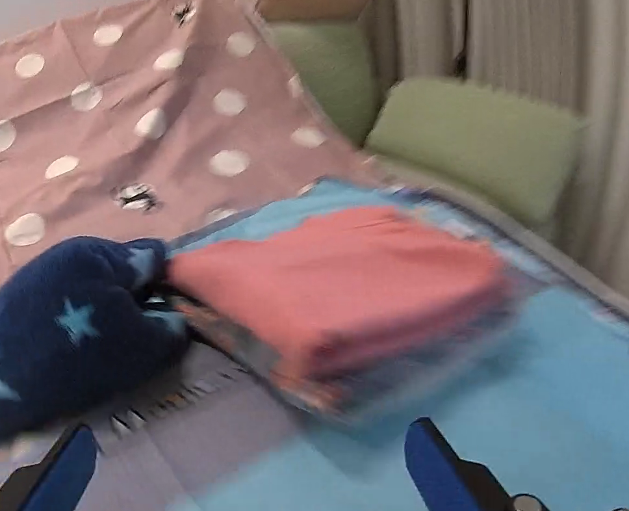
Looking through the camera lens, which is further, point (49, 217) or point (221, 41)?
point (221, 41)

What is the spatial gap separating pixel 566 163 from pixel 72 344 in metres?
0.908

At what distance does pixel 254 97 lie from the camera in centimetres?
87.2

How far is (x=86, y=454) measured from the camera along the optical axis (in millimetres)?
88

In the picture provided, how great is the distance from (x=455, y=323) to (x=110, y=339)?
226 mm

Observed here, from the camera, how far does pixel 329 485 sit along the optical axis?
0.189m

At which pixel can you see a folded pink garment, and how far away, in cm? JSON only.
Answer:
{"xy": [344, 297], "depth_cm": 22.2}

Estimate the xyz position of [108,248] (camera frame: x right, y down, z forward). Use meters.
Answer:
(-0.150, -0.009, 0.267)

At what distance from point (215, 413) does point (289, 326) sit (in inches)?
3.54

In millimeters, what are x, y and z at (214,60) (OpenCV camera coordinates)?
(-217, -468, 849)

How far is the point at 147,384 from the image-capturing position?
0.263 meters

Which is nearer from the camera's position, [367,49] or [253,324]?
[253,324]

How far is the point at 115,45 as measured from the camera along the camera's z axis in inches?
29.69

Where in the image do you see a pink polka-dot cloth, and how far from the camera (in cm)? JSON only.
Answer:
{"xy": [32, 151], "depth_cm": 63.4}

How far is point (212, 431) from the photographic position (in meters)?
0.221

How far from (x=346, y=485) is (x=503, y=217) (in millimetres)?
722

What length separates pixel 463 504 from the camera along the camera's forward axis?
73mm

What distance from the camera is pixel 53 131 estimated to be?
2.181ft

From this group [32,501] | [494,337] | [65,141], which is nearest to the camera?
[32,501]

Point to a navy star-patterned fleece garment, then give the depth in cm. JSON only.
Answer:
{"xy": [32, 346], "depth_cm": 20.6}
